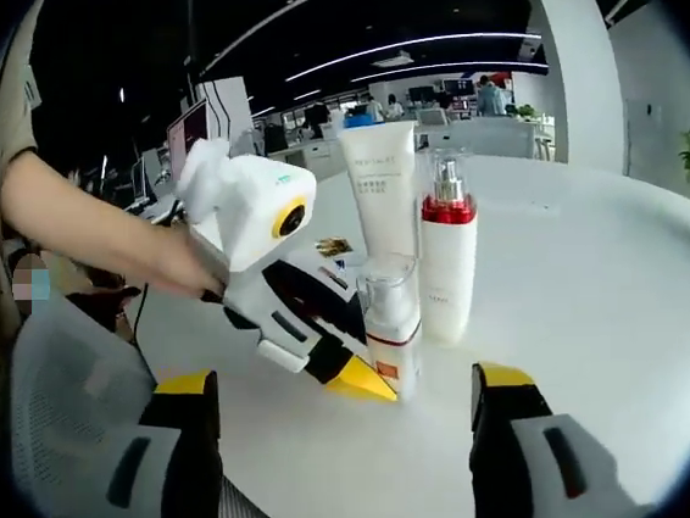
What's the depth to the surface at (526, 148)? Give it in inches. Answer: 33.0 inches or so.
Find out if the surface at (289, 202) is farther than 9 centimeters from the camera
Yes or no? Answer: Yes.
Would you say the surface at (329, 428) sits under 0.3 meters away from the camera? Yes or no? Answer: Yes.
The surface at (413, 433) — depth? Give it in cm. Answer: Looks like 14.9 centimeters.
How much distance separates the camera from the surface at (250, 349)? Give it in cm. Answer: Around 25.7 centimeters.
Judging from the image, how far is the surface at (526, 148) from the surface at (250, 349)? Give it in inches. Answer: Roughly 47.9 inches in a straight line.
